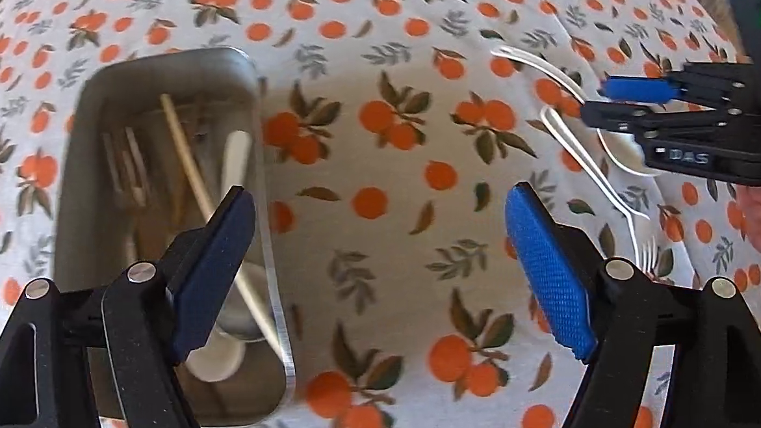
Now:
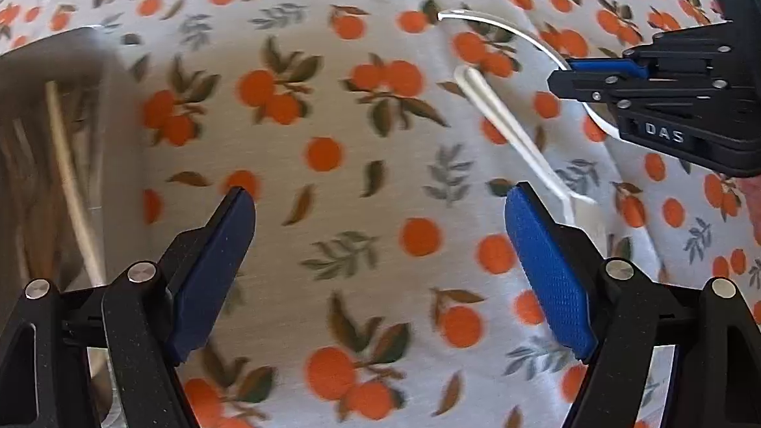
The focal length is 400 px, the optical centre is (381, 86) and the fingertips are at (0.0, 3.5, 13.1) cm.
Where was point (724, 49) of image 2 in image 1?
[738, 85]
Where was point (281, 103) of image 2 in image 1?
[400, 131]
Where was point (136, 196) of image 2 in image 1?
[267, 207]
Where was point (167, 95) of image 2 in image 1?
[291, 118]
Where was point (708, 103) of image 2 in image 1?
[725, 129]
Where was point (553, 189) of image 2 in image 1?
[620, 210]
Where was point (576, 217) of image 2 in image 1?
[635, 232]
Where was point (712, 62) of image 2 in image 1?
[728, 93]
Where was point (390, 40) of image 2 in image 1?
[485, 81]
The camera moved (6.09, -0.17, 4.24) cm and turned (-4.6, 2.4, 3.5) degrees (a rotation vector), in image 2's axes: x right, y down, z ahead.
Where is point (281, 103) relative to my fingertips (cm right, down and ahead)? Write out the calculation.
Match in image 1: (400, 131)
Lens distortion: small
Corrected for the turn = (400, 131) rotated by (4.6, -2.4, -3.5) degrees = (385, 98)
Parallax in x = 385 - 281 = 104 px
Pixels from centre = 385 - 381 = 4 px
Depth = (focal length * move right - pixels from centre * move ahead) / parallax = (400 * 6.09 - 4 * 4.24) / 104 = (2436 - 16.96) / 104 = 2419.04 / 104 = 23.3 cm
Right of the camera = (x - centre x) * depth / focal length = (281 - 381) * 23.3 / 400 = -5.8 cm
Down from the camera = (y - centre y) * depth / focal length = (103 - 86) * 23.3 / 400 = 1.0 cm
Offset = (right, down, depth) - fingertips = (-5.8, 1.0, 23.3) - (0.0, 3.5, 13.1) = (-5.8, -2.5, 10.2) cm
Between the fingers? no
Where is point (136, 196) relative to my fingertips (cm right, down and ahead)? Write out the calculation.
Match in image 1: (267, 207)
Lens distortion: too large to triangulate
Depth by eye ~ 17.3 cm
Right of the camera ~ -12.7 cm
Down from the camera ~ 5.7 cm
Offset = (right, down, depth) - fingertips = (-12.7, 5.7, 17.3) - (0.0, 3.5, 13.1) = (-12.7, 2.2, 4.2) cm
Between the fingers? no
